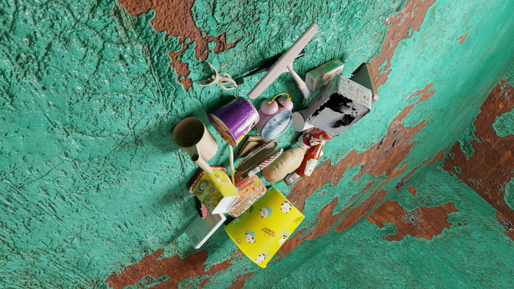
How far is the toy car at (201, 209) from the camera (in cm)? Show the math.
Edges: (194, 197), (205, 217)
Actual span ≈ 7.9 cm
Span in pixels = √((205 − 194)² + (217 − 197)²) = 23 px
Focal length ≈ 370 px
Distance from the camera = focal length × actual span ÷ span in pixels = 370 × 7.9 ÷ 23 = 127.1 cm
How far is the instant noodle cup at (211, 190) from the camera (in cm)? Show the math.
Edges: (189, 192), (237, 192)
Actual span ≈ 14.7 cm
Span in pixels = 237 − 189 = 48 px
Distance from the camera = focal length × actual span ÷ span in pixels = 370 × 14.7 ÷ 48 = 113.3 cm
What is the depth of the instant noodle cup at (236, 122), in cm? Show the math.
Edges: (218, 134), (252, 104)
Actual span ≈ 11.6 cm
Span in pixels = √((252 − 218)² + (134 − 104)²) = 45 px
Distance from the camera = focal length × actual span ÷ span in pixels = 370 × 11.6 ÷ 45 = 95.4 cm
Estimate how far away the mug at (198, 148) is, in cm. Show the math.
Edges: (173, 130), (212, 171)
Actual span ≈ 14.3 cm
Span in pixels = √((212 − 173)² + (171 − 130)²) = 57 px
Distance from the camera = focal length × actual span ÷ span in pixels = 370 × 14.3 ÷ 57 = 92.8 cm
